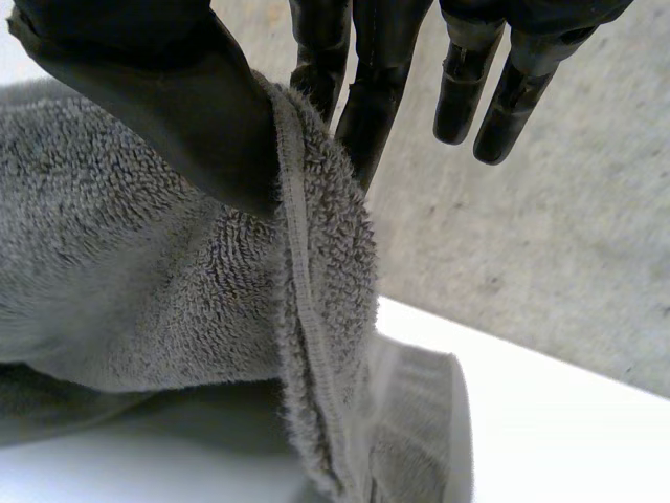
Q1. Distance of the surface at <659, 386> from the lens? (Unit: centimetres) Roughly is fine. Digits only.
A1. 51

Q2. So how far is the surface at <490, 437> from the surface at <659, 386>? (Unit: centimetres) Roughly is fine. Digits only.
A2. 33

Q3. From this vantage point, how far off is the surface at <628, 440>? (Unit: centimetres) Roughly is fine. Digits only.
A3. 39

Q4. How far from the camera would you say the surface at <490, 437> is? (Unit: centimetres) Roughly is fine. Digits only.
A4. 34

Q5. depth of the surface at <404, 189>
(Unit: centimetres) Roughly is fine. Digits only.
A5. 63

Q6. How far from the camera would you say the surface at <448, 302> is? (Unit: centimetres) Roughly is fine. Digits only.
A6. 62

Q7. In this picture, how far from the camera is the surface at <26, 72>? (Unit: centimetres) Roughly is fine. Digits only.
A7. 67

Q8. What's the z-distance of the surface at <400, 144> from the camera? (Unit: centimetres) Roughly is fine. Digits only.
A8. 63

